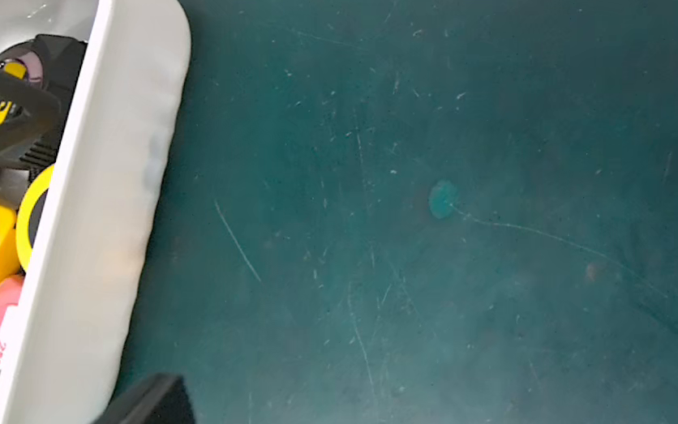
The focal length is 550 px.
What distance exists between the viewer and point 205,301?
0.951 ft

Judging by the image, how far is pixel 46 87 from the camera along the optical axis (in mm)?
283

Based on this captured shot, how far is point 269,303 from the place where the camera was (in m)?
0.273

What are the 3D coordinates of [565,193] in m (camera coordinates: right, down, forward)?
(0.093, -0.007, 0.214)

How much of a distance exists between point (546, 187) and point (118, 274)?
19.7 cm

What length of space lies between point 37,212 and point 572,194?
254mm

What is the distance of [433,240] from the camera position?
239 mm

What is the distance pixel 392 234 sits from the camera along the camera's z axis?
0.248m

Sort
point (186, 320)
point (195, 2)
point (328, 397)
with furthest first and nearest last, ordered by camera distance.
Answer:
point (195, 2), point (186, 320), point (328, 397)

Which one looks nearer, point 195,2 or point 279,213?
point 279,213

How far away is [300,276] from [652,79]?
0.174 m

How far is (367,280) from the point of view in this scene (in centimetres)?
25.1

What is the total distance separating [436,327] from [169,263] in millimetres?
143

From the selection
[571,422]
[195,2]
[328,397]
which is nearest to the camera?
[571,422]

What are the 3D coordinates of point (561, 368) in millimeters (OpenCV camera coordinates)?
(87, 55, 212)

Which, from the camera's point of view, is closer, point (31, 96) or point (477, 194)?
point (477, 194)

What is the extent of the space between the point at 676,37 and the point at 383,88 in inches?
5.12

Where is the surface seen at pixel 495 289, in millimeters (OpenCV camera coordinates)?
(66, 29, 225)

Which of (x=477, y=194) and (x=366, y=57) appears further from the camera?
(x=366, y=57)

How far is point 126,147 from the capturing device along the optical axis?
0.264m

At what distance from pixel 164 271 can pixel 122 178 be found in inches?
2.22

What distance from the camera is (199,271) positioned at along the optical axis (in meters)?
0.293

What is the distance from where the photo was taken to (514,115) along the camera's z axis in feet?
0.741
